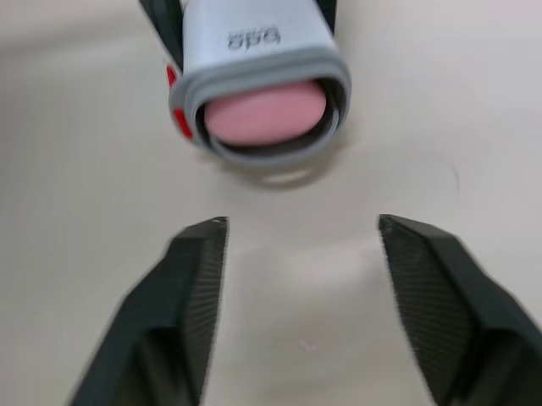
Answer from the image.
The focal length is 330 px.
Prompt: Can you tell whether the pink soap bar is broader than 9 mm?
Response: Yes

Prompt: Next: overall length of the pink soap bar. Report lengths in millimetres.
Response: 45 mm

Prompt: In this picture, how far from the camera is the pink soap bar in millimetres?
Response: 121 mm

